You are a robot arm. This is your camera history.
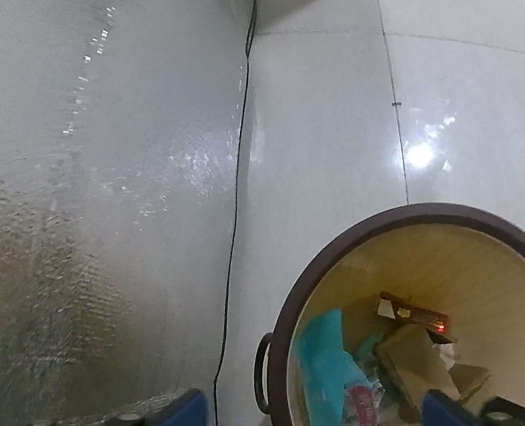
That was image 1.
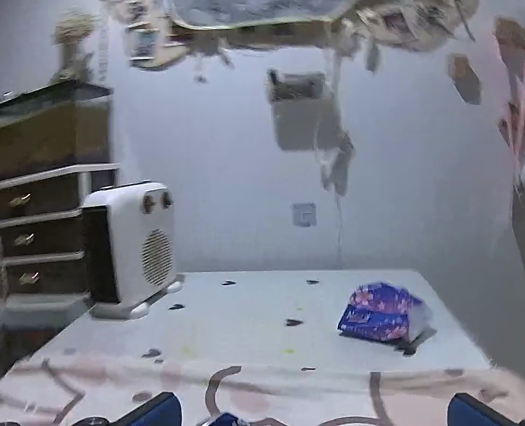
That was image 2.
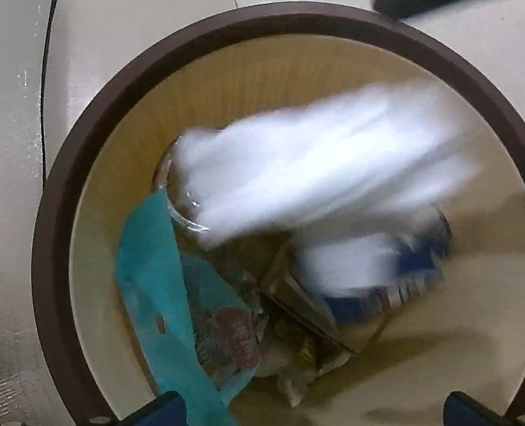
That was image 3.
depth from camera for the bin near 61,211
5.9 inches
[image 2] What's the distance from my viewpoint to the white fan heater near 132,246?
28.1 inches
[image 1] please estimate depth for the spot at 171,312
12.5 inches
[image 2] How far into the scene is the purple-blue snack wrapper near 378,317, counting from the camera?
21.8 inches
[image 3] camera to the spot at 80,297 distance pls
6.2 inches
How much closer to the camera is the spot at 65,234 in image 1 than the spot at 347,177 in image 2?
30.3 inches
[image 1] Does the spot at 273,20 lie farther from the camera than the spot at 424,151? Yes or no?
yes
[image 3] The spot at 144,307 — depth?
7.1 inches
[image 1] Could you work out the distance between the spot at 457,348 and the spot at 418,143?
12.2 inches
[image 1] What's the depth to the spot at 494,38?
25.7 inches
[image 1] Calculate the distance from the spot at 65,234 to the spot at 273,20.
25.2 inches
